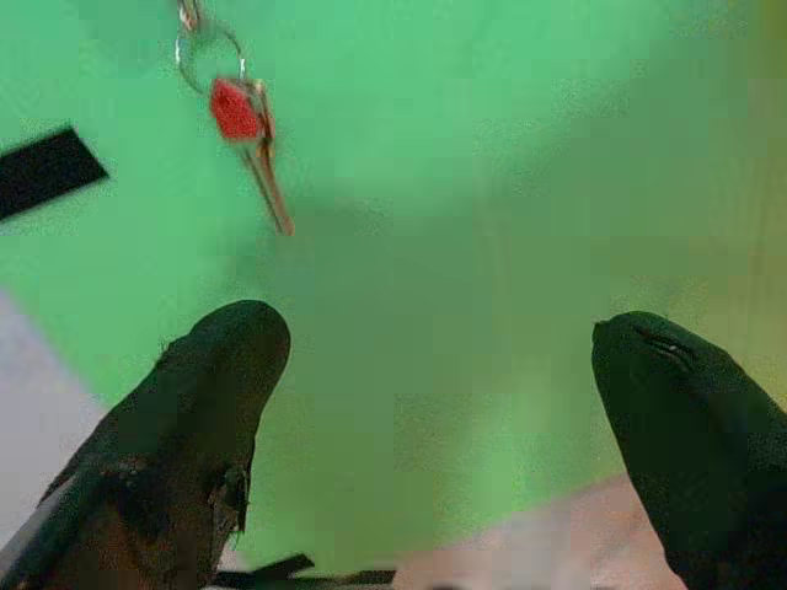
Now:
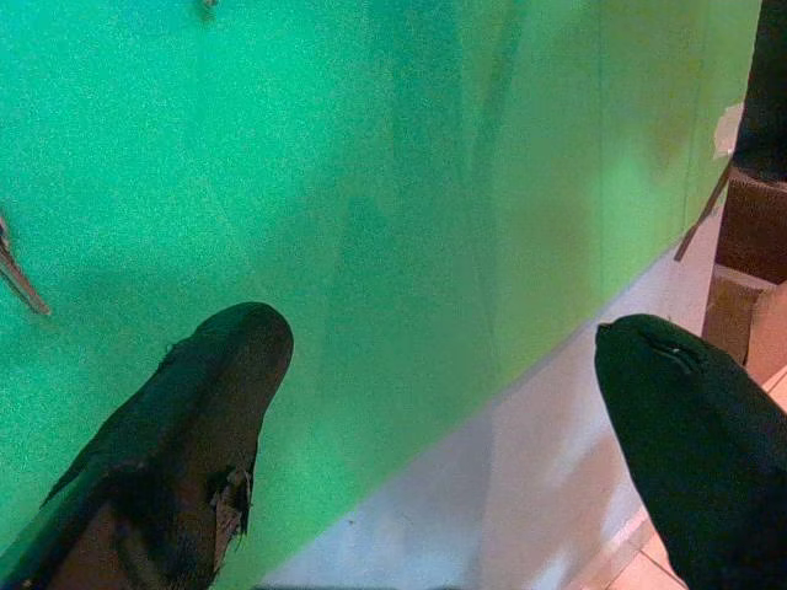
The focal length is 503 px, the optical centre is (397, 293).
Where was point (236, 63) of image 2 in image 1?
out of view
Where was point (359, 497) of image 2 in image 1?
hidden
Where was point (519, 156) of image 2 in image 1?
out of view
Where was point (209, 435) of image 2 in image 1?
on the gripper
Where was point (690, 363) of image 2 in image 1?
on the gripper
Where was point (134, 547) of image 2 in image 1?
on the gripper
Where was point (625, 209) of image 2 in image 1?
out of view
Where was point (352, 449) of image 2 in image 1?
hidden
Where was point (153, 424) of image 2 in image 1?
on the gripper
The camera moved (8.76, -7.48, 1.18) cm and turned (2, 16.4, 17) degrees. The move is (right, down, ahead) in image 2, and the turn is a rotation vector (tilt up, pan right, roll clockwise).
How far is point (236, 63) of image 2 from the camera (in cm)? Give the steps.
In image 1: out of view, so can't triangulate
Estimated depth ≈ 17.3 cm
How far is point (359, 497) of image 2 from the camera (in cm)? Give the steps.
In image 1: hidden, so can't triangulate
Estimated depth ≈ 31.8 cm
